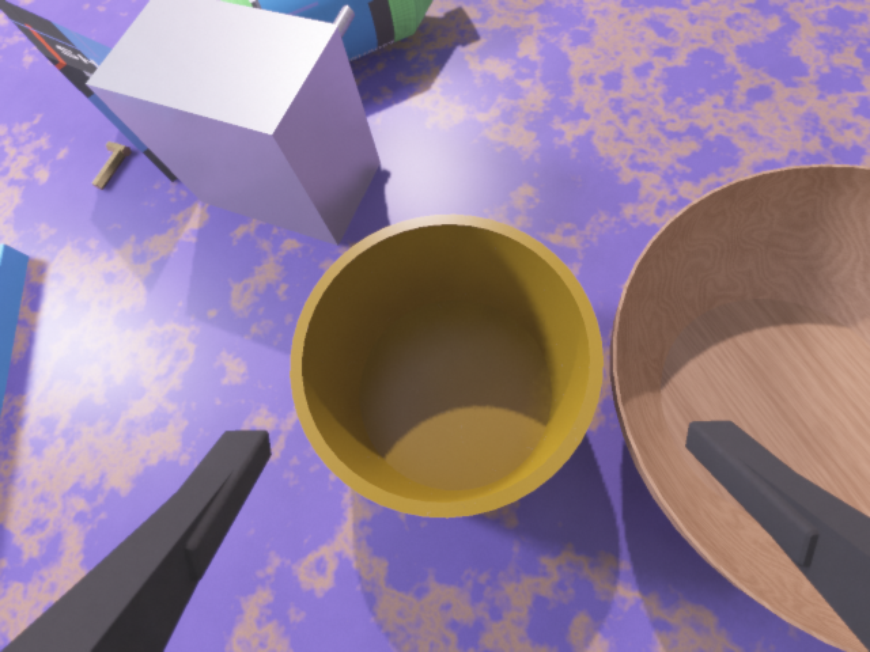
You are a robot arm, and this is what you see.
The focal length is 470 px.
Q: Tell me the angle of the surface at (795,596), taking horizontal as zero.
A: around 59°
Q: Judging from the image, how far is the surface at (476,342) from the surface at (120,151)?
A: around 277 millimetres
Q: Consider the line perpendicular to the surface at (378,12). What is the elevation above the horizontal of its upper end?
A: around 11°
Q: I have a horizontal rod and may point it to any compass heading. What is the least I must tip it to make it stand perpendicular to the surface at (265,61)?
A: around 90°
